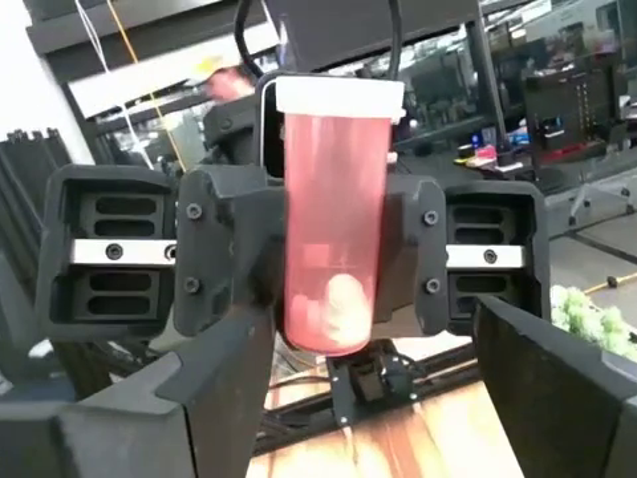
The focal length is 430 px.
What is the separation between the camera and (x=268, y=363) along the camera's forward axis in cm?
9.8

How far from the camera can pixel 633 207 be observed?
2.96 m

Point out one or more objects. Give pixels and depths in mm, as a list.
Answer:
- orange white-capped medicine bottle [329, 214]: 99 mm

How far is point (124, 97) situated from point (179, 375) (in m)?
3.73

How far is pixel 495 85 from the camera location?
3.33 metres

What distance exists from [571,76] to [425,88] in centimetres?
161.1

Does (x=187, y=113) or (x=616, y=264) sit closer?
(x=616, y=264)

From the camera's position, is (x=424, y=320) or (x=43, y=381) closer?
(x=424, y=320)

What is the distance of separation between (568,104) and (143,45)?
2803 mm

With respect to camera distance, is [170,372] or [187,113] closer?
[170,372]

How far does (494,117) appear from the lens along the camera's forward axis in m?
3.34

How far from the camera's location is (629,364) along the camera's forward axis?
0.07 metres

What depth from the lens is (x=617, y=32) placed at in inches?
134.72

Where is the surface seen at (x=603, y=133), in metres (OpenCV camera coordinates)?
(1.373, -0.509, 1.997)

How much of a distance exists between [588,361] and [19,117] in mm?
3679

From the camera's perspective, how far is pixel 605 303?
6.762 feet

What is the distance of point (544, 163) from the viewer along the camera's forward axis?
207.1 cm

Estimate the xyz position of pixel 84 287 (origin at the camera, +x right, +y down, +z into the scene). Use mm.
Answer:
(-85, 18, 159)
